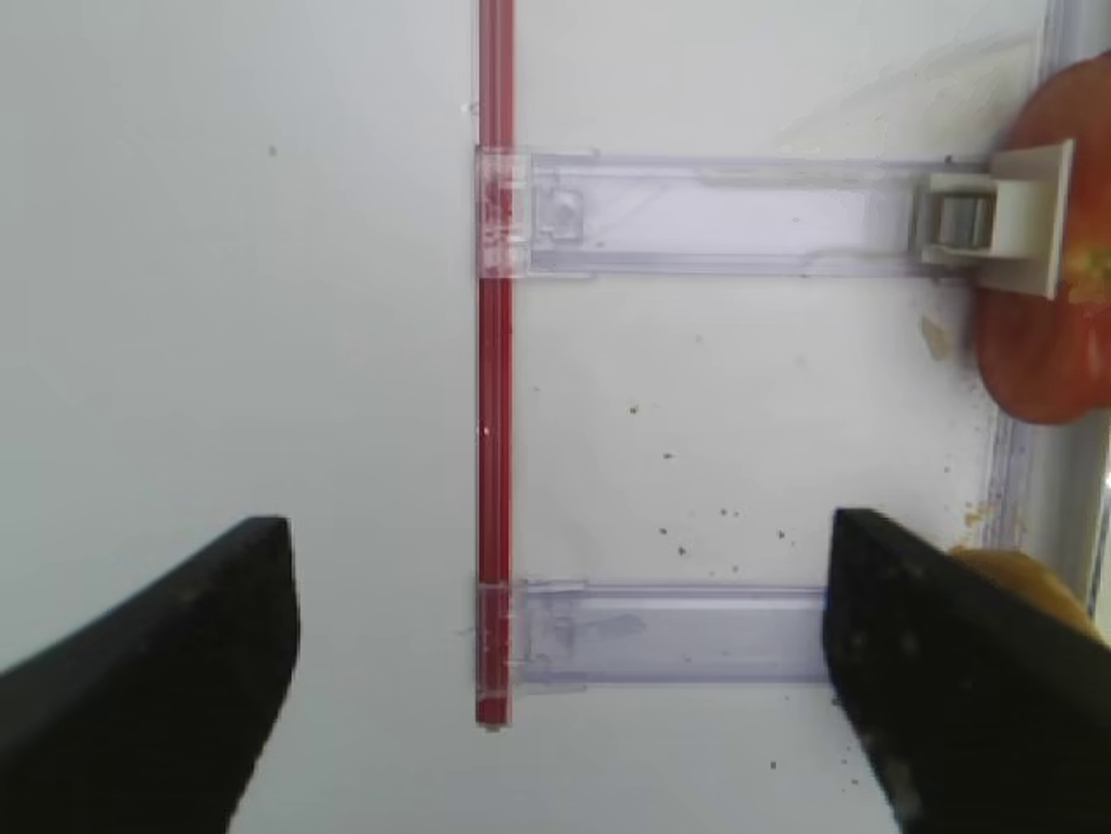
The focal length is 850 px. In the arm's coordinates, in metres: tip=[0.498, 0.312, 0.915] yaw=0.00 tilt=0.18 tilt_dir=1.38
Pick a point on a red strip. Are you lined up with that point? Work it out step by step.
Red strip: at (497, 348)
Where the gripper would land: (540, 370)
Offset right in the image: about -0.014 m
Offset up in the image: about 0.008 m
Image right, in the arm's axes = (cos(yaw), sin(yaw)) = (cos(0.00), sin(0.00)) = (1.000, 0.000)
Image up, in the arm's axes = (-sin(yaw), cos(yaw)) = (0.000, 1.000)
Move = offset right * image right + offset up * image up = -0.014 * (1.000, 0.000) + 0.008 * (0.000, 1.000) = (-0.014, 0.008) m
New position = tip + move = (0.498, 0.312) + (-0.014, 0.008) = (0.484, 0.320) m
Distance to move = sqrt((-0.014)^2 + 0.008^2) = 0.016 m
Lined up (within 0.02 m)? 0.016 < 0.02, so yes
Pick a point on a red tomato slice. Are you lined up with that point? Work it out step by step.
Red tomato slice: at (1051, 329)
Where the gripper would land: (540, 370)
Offset right in the image: about 0.130 m
Offset up in the image: about 0.019 m
Image right, in the arm's axes = (cos(yaw), sin(yaw)) = (cos(0.00), sin(0.00)) = (1.000, 0.000)
Image up, in the arm's axes = (-sin(yaw), cos(yaw)) = (0.000, 1.000)
Move = offset right * image right + offset up * image up = 0.130 * (1.000, 0.000) + 0.019 * (0.000, 1.000) = (0.130, 0.019) m
New position = tip + move = (0.498, 0.312) + (0.130, 0.019) = (0.628, 0.331) m
Distance to move = sqrt(0.130^2 + 0.019^2) = 0.131 m
Lined up (within 0.02 m)? 0.131 >= 0.02, so no
